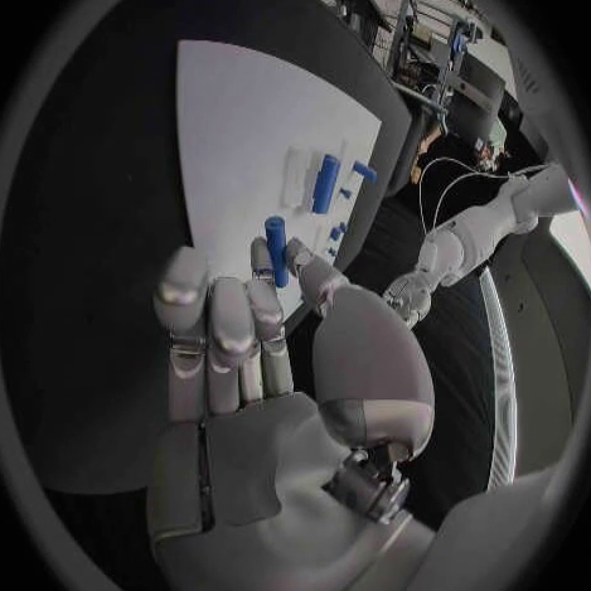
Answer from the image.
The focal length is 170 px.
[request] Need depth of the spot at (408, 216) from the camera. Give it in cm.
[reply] Approximately 223.3cm.
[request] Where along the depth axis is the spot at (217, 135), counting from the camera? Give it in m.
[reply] Approximately 0.094m.
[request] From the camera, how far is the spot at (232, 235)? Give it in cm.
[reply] Approximately 16.0cm.
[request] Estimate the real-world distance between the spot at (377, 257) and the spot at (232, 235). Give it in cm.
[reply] Approximately 155.5cm.
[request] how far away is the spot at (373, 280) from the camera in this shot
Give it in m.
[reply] Approximately 1.296m.
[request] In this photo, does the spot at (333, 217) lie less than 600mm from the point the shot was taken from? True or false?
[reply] True.
